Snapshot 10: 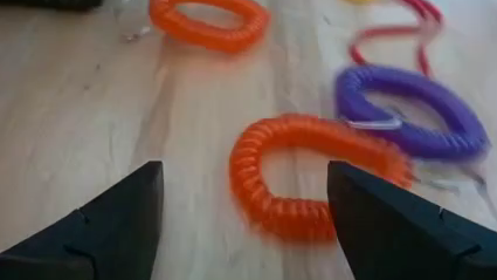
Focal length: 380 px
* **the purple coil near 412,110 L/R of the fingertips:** right
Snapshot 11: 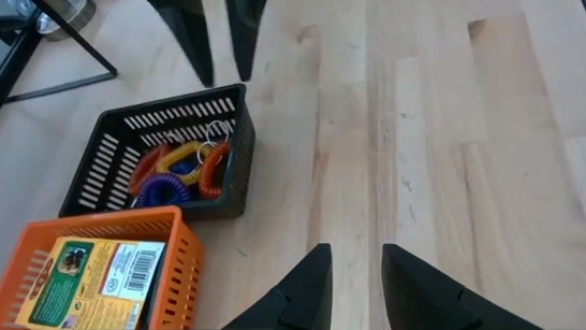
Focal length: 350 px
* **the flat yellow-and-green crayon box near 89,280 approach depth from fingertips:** 4.7 in
